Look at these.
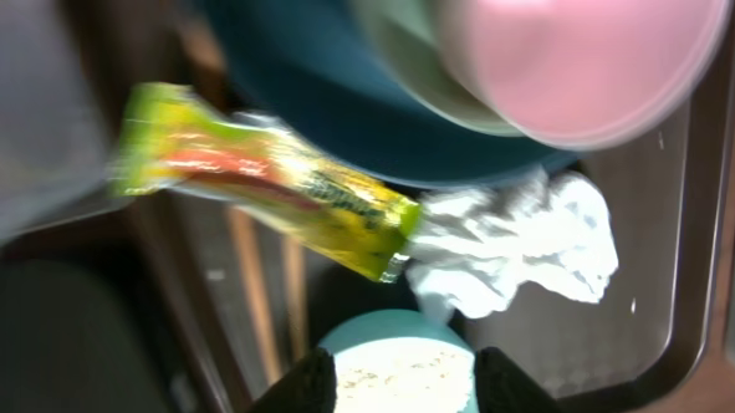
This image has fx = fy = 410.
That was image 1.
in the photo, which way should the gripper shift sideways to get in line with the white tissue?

right

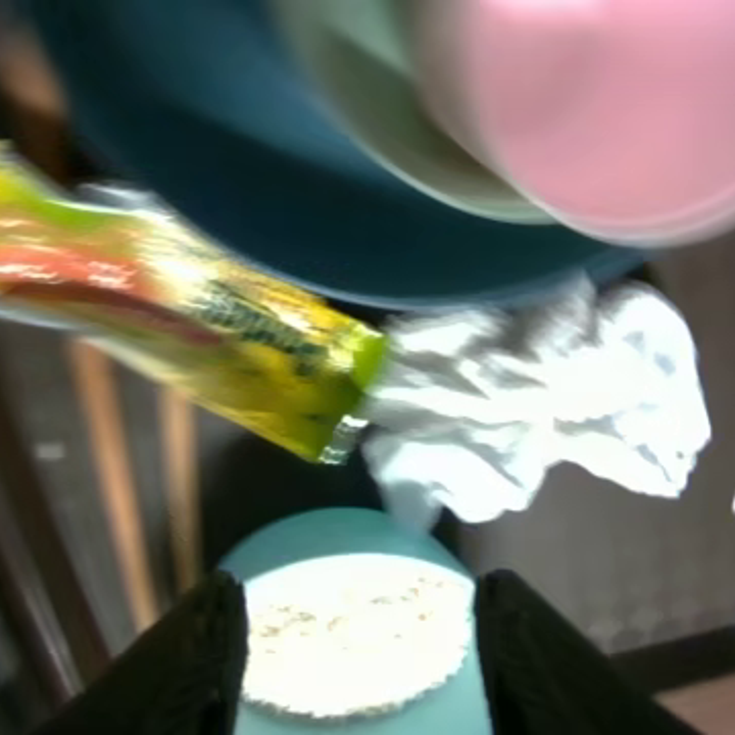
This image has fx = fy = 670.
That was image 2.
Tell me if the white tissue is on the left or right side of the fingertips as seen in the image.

right

